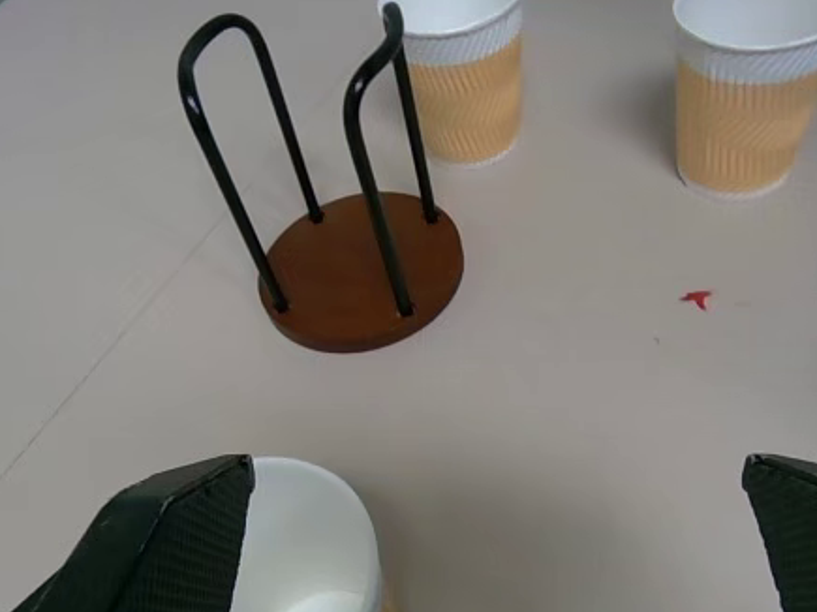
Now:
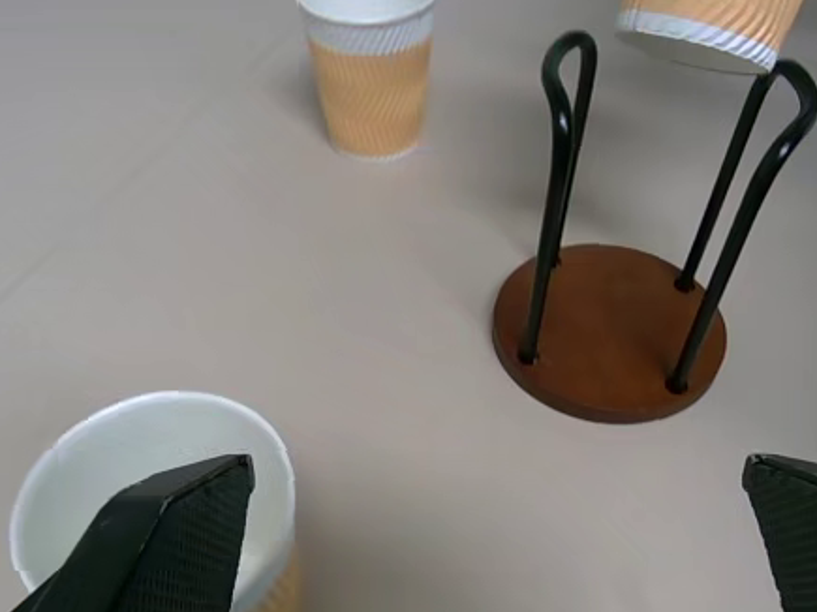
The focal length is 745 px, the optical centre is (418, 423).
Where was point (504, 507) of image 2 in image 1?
[611, 537]
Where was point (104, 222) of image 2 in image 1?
[215, 257]
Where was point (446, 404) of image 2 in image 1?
[549, 427]
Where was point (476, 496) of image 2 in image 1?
[581, 525]
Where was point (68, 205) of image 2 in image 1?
[183, 243]
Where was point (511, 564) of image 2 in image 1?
[619, 598]
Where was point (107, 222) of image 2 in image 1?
[219, 257]
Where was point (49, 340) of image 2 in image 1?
[171, 379]
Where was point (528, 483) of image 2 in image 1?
[637, 510]
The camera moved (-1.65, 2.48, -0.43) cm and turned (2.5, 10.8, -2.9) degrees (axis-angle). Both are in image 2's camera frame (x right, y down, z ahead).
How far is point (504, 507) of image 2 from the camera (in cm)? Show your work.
Same point in image 1: (611, 537)
Lens distortion: small
Without the rotation = (611, 537) rotated by (-2.5, -10.8, 2.9) degrees = (461, 573)
Disparity in y = 573 - 507 = 66 px
Pixels from centre = 573 - 423 = 150 px
Depth = (focal length × move down - pixels from centre × move ahead) / disparity = (745 × 2.48 - 150 × (-0.43)) / 66 = (1847.6 - (-64.5)) / 66 = 1912.1 / 66 = 29.0 cm
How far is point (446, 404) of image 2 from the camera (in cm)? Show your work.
Same point in image 1: (549, 427)
Lens distortion: small
Without the rotation = (549, 427) rotated by (-2.5, -10.8, 2.9) degrees = (406, 462)
Disparity in y = 462 - 404 = 58 px
Pixels from centre = 462 - 423 = 39 px
Depth = (focal length × move down - pixels from centre × move ahead) / disparity = (745 × 2.48 - 39 × (-0.43)) / 58 = (1847.6 - (-16.77)) / 58 = 1864.37 / 58 = 32.1 cm
